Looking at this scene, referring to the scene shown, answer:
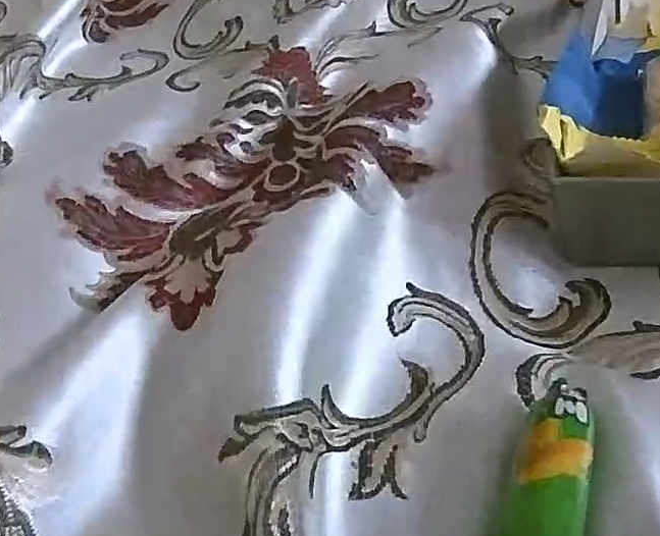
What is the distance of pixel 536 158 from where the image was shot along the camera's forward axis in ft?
0.906

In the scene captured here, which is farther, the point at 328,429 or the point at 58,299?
the point at 58,299

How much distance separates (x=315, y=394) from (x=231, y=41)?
0.280 metres

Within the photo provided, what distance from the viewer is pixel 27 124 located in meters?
0.316

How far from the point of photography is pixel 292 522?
5.61 inches

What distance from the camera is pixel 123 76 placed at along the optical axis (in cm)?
38.2

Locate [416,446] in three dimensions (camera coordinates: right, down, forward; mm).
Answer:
(20, 42, 174)

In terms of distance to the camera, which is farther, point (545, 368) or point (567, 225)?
point (567, 225)

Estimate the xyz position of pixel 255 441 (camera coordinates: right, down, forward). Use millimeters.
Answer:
(-16, 36, 160)

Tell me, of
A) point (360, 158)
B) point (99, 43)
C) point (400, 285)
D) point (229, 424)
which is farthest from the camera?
point (99, 43)

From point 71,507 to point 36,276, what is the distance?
0.107 metres

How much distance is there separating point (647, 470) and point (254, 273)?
10.8 centimetres

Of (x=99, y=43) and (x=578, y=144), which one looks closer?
(x=578, y=144)

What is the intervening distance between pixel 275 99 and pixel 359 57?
52 millimetres

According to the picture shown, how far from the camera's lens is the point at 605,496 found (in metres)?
0.152

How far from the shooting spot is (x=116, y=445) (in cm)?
17.3

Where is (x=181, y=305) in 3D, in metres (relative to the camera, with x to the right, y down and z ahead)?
(-0.041, 0.009, 0.206)

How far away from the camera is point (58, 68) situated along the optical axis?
14.55 inches

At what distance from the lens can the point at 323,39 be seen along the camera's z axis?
14.43 inches

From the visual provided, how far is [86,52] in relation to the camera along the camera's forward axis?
404 millimetres

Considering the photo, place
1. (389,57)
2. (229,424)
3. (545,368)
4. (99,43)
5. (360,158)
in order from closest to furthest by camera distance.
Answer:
(229,424)
(545,368)
(360,158)
(389,57)
(99,43)

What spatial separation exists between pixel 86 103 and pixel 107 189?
0.277 ft

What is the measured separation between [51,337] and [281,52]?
18.1 cm
